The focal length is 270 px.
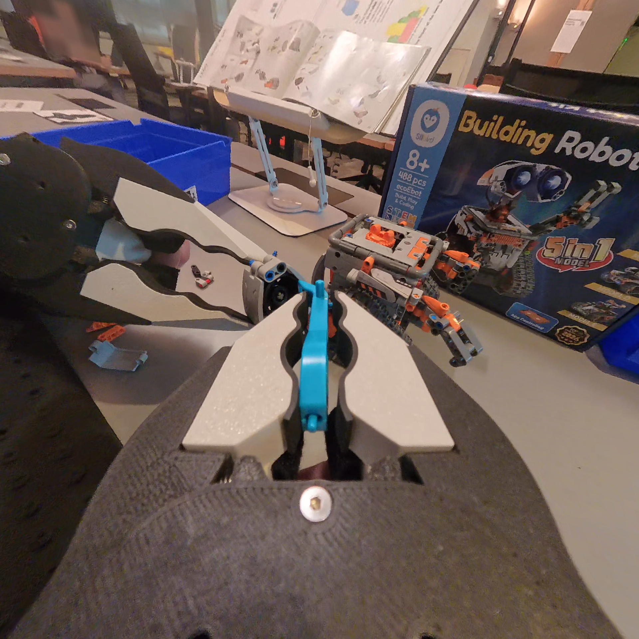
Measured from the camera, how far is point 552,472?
233mm

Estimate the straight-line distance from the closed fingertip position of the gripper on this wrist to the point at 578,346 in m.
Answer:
0.38

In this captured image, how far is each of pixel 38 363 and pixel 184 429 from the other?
0.875ft

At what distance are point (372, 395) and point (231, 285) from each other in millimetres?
328

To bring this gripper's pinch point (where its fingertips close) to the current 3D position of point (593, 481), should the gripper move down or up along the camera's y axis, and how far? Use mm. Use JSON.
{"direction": "down", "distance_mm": 154}

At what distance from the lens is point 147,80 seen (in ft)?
6.96

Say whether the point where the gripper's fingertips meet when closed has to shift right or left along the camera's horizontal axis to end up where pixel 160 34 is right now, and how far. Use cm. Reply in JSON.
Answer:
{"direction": "left", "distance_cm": 273.6}

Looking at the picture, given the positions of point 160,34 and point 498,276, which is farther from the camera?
point 160,34

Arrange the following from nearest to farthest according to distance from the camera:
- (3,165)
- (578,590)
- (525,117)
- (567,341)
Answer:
(578,590) → (3,165) → (525,117) → (567,341)

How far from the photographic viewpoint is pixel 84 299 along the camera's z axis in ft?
0.51

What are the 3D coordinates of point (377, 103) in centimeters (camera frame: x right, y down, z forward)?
(7.7, -28.4, 35.3)

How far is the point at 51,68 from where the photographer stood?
1291 millimetres

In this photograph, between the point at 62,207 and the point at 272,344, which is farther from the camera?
the point at 62,207

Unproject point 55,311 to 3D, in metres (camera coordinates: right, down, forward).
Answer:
(-0.288, -0.009, 0.292)

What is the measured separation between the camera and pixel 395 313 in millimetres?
266

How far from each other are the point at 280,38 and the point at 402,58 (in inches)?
8.60

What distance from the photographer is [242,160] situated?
2.489ft

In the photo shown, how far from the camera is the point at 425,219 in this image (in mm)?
374

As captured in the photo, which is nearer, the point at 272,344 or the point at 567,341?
the point at 272,344

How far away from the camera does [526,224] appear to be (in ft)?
1.00

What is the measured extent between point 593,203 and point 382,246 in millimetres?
218

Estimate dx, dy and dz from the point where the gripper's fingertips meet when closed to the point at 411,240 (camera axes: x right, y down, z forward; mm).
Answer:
(90, -63, 112)

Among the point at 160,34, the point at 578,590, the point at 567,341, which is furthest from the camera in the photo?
the point at 160,34

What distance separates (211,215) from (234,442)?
0.14 metres

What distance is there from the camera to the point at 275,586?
40 millimetres

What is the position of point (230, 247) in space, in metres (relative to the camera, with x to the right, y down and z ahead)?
(-0.054, -0.044, 0.163)

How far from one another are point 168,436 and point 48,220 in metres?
0.16
